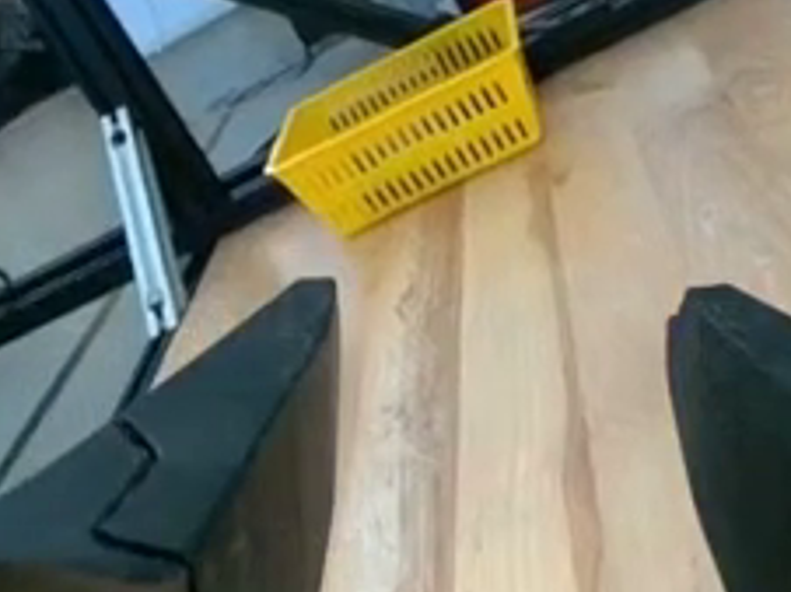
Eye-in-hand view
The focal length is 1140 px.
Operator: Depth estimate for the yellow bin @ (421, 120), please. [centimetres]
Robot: 60.2
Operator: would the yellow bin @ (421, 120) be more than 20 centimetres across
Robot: Nope
